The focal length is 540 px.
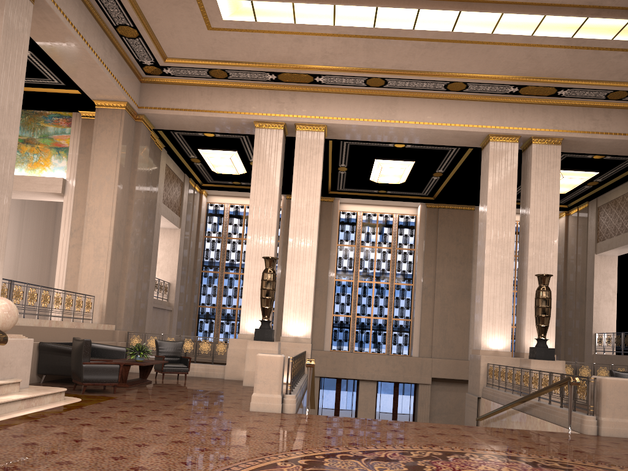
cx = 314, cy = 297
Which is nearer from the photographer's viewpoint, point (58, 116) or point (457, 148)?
point (58, 116)

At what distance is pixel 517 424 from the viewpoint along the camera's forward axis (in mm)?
10014

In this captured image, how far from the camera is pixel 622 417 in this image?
7.48 metres

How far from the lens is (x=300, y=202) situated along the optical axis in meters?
13.2

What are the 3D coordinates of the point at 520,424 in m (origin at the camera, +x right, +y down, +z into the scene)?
(3.77, 2.32, 9.86)

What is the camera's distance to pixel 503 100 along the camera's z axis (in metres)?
13.1

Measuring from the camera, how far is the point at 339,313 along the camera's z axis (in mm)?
20344

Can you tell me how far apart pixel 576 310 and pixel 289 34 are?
13.6 m

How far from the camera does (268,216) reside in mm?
13212

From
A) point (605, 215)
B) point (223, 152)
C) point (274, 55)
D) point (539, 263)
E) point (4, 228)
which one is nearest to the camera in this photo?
point (4, 228)

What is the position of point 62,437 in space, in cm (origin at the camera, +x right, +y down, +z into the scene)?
(-233, 130, 500)

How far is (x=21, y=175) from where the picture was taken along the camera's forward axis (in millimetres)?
13340

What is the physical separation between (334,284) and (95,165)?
10.1 meters

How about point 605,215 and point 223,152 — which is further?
point 605,215

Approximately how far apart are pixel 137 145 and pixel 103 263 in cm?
318

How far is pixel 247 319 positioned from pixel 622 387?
811cm

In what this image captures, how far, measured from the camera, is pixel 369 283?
20402 mm

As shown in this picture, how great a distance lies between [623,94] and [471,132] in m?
3.49

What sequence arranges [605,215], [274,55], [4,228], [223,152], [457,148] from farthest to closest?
1. [605,215]
2. [223,152]
3. [457,148]
4. [274,55]
5. [4,228]

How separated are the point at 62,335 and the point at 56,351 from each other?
1.15 meters

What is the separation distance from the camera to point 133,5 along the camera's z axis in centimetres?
1045

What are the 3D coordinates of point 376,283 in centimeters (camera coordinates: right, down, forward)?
(235, -55, 2039)

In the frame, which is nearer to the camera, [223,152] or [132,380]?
[132,380]
